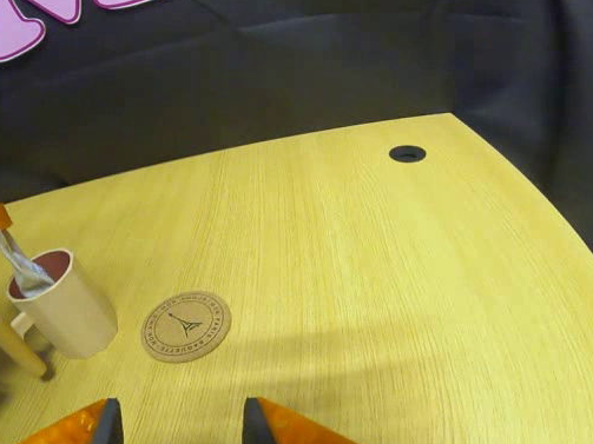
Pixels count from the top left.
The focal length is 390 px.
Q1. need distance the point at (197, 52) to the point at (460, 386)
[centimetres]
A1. Approx. 56.0 centimetres

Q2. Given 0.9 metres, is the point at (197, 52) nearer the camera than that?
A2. Yes

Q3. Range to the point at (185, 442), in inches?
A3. Approx. 8.7 inches

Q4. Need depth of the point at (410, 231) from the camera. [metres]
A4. Approx. 0.389 metres

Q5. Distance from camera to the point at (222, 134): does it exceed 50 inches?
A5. No

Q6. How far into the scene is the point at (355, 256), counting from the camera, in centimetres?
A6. Approx. 37.2 centimetres

